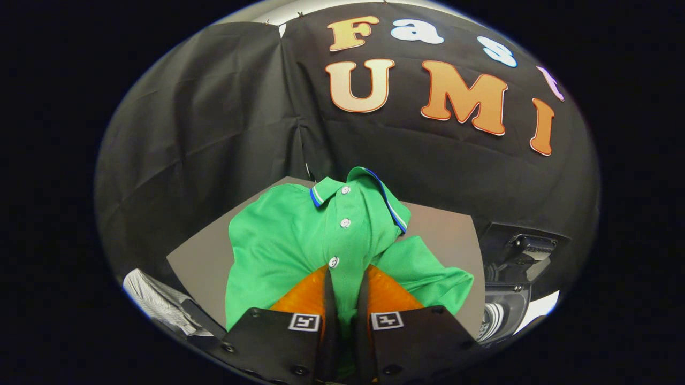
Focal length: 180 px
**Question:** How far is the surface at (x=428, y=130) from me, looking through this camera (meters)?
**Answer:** 0.656 m

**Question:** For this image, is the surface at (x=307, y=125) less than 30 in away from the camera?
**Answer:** no

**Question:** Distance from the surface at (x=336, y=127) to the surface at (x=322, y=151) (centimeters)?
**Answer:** 20.8 cm

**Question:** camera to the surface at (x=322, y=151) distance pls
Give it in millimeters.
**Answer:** 1015 mm

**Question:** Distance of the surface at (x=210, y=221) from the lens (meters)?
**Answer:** 0.618 m

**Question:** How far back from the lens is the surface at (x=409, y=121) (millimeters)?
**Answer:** 675 mm

